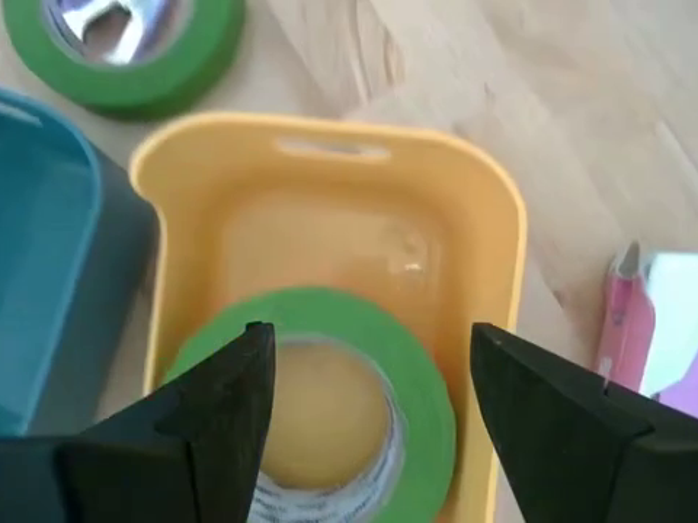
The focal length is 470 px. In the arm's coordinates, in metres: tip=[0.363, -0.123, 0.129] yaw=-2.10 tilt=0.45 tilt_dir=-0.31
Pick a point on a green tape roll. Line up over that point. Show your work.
Green tape roll: pixel (325, 313)
Where the gripper would land: (381, 333)
Gap right in the picture ≈ -0.021 m
Gap up in the picture ≈ 0.008 m
Picture right, in the arm's axes = (cos(yaw), sin(yaw)) = (cos(-2.10), sin(-2.10)) = (-0.505, -0.863)
Picture up, in the arm's axes = (-sin(yaw), cos(yaw)) = (0.863, -0.505)
Move = gap right × picture right + gap up × picture up = -0.021 × (-0.505, -0.863) + 0.008 × (0.863, -0.505) = (0.018, 0.014) m
Goal = tip + move = (0.363, -0.123) + (0.018, 0.014) = (0.381, -0.109) m
Length of the move = √(0.018² + 0.014²) = 0.023 m
Lined up to begin with (within 0.02 m)? 0.023 ≥ 0.02, so no
